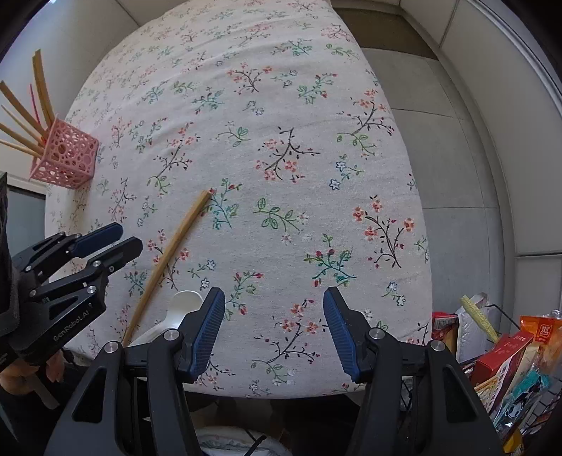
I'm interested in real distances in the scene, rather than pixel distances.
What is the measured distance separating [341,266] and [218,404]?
557 millimetres

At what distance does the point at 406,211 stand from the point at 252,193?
135 millimetres

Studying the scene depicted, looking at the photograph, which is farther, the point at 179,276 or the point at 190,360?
the point at 179,276

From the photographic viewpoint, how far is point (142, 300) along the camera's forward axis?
0.190 metres

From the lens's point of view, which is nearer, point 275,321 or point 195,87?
point 275,321

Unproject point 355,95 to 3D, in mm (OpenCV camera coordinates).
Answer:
(76, -135, 182)

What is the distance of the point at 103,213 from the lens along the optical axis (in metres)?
0.217

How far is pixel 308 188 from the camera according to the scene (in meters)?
0.181

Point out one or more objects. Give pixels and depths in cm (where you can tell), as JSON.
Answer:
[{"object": "table", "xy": [281, 139], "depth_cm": 18.9}, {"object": "pink lattice holder", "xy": [65, 157]}]

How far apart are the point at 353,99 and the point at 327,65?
0.059m

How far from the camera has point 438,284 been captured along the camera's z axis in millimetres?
429

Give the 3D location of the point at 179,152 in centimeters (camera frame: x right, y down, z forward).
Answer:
(-10.8, -8.2, 20.6)

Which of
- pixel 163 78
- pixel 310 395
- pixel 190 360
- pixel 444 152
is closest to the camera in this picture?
pixel 190 360

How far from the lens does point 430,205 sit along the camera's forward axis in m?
0.457

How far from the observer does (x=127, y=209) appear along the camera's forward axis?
0.209 m

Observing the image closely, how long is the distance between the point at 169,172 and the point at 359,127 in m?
0.196

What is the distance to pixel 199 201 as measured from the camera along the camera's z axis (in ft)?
0.627

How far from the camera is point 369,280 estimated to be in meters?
0.164
